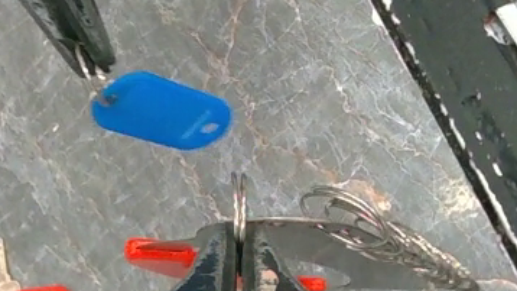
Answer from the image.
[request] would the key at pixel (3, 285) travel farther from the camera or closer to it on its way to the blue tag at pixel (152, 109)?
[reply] Closer
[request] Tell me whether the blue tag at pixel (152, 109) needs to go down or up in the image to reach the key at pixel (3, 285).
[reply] Down
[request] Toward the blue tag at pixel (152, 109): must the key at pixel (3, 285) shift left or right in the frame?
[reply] Right
